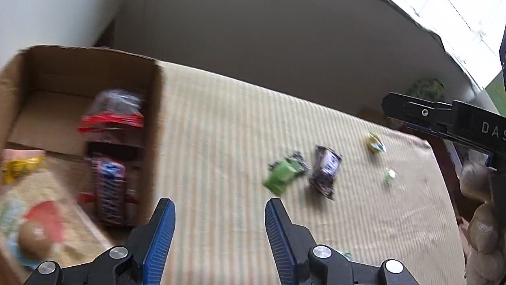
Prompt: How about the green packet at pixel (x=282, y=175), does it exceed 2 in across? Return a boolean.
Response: false

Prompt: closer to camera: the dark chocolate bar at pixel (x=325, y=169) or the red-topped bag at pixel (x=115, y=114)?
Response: the red-topped bag

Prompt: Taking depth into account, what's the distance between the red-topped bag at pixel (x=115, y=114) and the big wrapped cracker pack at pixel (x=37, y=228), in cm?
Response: 11.2 cm

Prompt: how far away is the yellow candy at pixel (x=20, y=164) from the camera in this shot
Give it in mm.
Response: 177 mm

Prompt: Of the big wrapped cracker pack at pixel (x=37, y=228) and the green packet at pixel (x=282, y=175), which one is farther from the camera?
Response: the green packet

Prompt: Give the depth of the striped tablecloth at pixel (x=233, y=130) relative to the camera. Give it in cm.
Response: 29.4 cm

